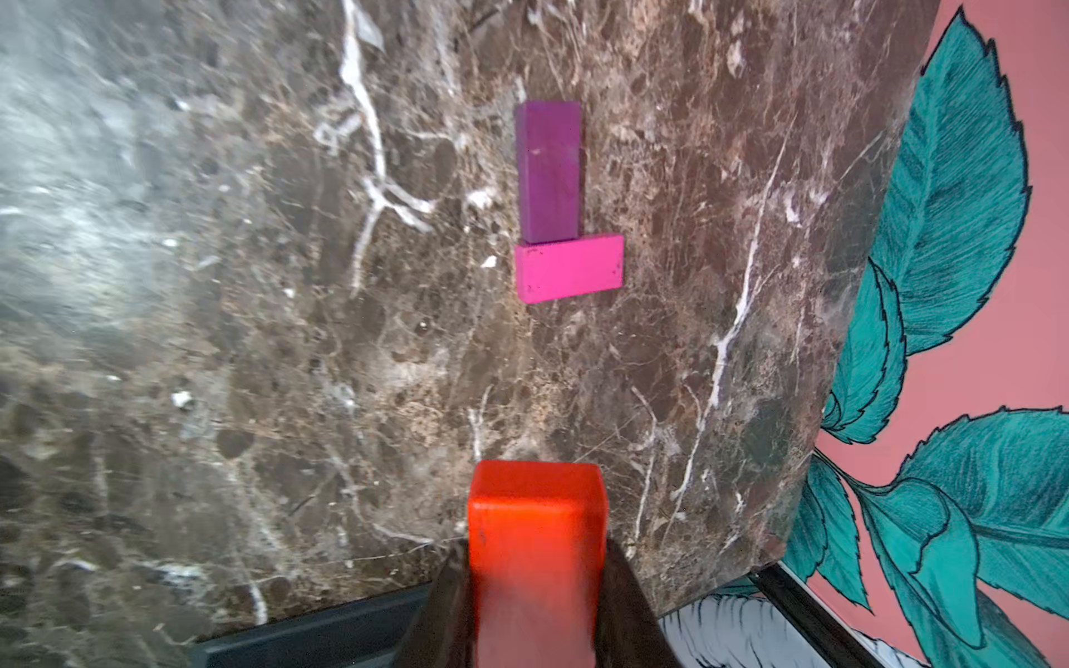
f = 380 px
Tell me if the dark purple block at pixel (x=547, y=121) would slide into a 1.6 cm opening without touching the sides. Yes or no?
no
